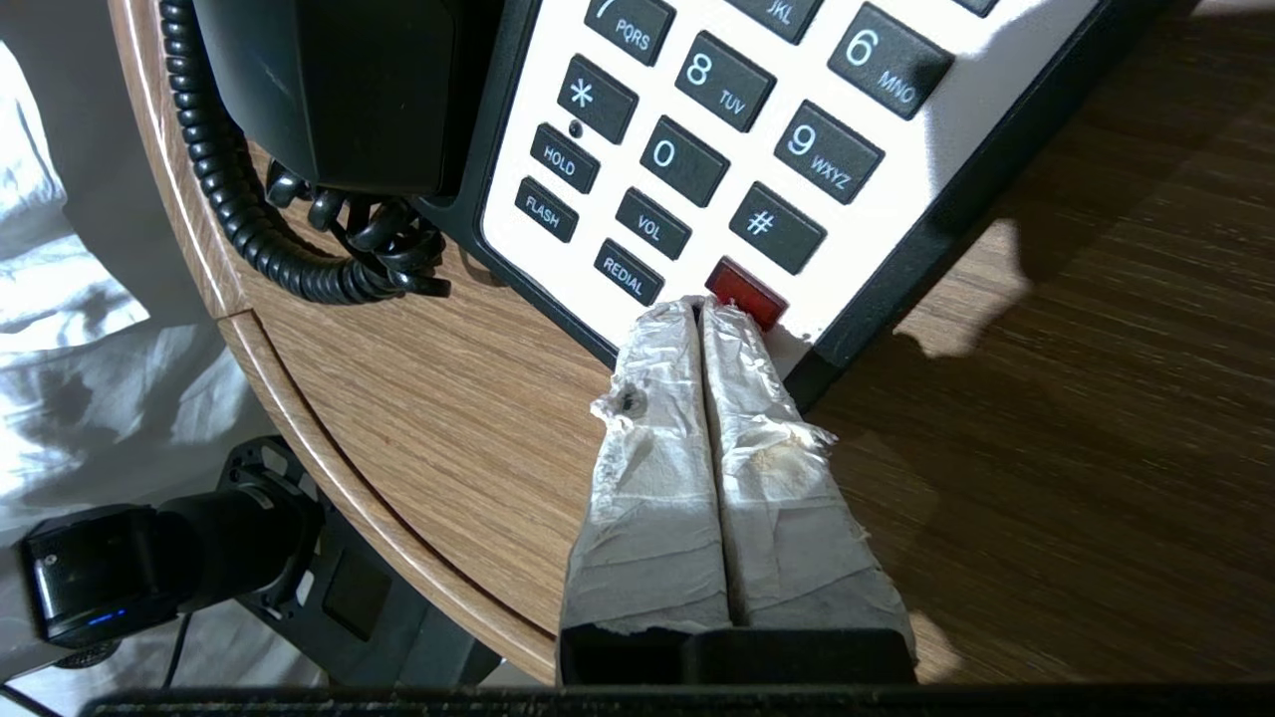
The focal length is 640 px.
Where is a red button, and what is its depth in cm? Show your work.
Location: (737, 290)
Opposite edges: (712, 271), (777, 319)
Apparent span = √((777 - 712)² + (319 - 271)²) = 81 px
True span ≈ 1.4 cm
Distance from the camera = focal length × true span / apparent span = 640 × 1.4 / 81 = 11.1 cm
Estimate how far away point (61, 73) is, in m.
0.409
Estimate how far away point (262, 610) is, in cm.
50.5
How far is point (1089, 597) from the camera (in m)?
0.127
